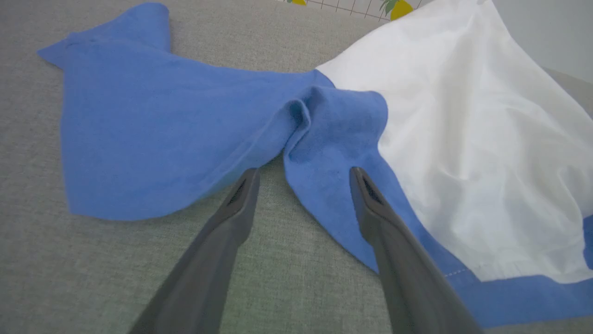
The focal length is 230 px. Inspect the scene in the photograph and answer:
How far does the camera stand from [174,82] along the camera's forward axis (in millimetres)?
174

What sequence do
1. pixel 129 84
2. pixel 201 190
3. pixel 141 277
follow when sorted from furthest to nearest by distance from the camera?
pixel 129 84
pixel 201 190
pixel 141 277

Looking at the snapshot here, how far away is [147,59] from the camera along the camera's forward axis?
0.580 ft

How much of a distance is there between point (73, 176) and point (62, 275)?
0.056 meters

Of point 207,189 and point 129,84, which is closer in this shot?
point 207,189

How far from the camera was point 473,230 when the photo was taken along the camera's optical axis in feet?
0.465

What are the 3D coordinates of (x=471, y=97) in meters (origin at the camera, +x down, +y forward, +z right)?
(-0.056, 0.205, 0.162)

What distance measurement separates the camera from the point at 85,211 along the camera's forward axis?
0.122m

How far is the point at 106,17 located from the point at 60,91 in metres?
0.116

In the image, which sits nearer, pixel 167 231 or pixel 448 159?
pixel 167 231

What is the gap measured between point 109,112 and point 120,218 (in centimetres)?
7.8

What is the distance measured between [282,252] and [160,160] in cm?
9.7

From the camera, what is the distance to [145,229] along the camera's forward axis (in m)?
0.123

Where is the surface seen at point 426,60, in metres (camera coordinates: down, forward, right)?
(-0.103, 0.235, 0.138)

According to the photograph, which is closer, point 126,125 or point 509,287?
point 509,287

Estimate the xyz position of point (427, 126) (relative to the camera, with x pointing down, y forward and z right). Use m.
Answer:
(-0.027, 0.191, 0.112)

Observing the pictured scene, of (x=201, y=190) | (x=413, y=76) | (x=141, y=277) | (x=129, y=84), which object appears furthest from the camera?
(x=413, y=76)

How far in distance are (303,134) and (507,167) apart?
16.8 cm

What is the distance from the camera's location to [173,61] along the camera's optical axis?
0.182 metres

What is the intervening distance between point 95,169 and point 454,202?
23.0cm

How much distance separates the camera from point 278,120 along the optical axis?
0.481 feet

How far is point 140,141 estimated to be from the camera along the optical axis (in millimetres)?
148

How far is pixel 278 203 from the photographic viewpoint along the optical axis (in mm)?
141
